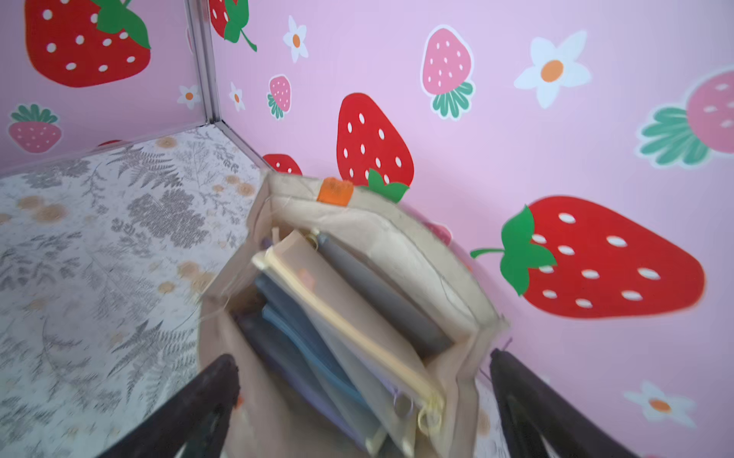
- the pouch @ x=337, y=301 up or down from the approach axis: down
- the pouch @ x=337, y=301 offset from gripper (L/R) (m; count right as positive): -0.028
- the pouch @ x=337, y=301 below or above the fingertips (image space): above
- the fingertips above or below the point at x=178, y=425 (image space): above
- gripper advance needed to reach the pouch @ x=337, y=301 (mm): 146
